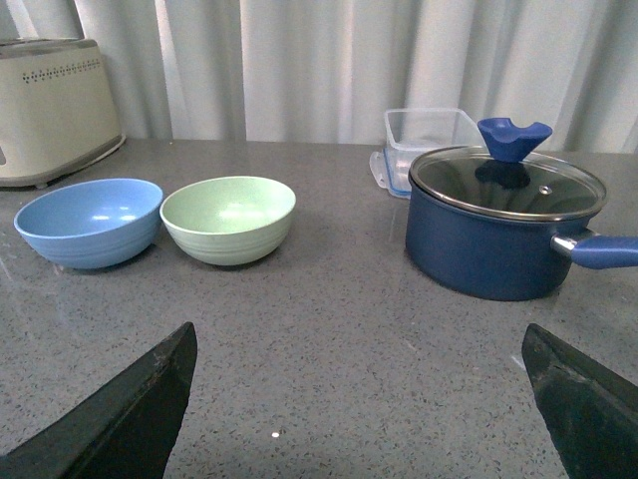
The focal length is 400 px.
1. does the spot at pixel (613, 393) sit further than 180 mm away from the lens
no
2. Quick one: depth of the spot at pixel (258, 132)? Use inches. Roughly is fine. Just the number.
30
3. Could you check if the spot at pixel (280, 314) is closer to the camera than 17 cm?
no
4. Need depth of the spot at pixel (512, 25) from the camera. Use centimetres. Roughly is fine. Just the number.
65
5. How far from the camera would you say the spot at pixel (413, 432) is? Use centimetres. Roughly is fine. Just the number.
24
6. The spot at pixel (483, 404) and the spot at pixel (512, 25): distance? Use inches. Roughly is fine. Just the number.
25
